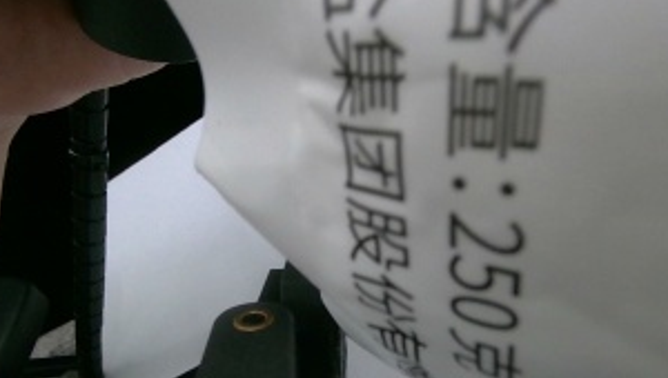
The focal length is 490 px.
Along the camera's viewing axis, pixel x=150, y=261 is thirty centimetres out.
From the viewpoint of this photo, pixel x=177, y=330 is twenty-five centimetres away.
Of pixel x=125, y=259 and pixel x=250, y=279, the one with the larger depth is pixel x=125, y=259.
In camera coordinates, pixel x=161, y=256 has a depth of thirty centimetres.
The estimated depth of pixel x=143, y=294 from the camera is twenty-eight centimetres.
